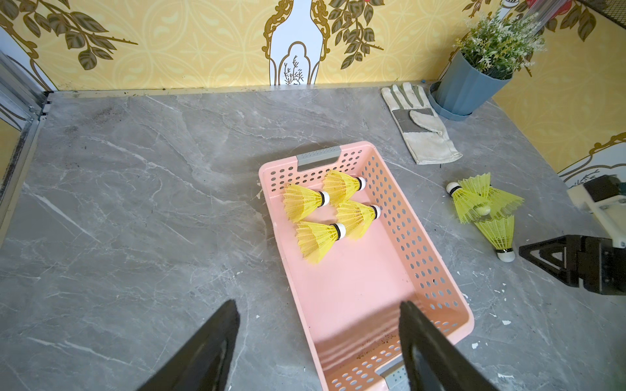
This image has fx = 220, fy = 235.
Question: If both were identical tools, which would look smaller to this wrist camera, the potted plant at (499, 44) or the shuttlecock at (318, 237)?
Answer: the potted plant

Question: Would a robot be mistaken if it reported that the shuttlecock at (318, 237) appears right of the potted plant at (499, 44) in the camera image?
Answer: yes

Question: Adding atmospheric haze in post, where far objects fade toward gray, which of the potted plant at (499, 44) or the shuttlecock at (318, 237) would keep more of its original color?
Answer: the shuttlecock

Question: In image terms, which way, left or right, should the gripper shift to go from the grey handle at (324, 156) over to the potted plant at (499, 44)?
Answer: right

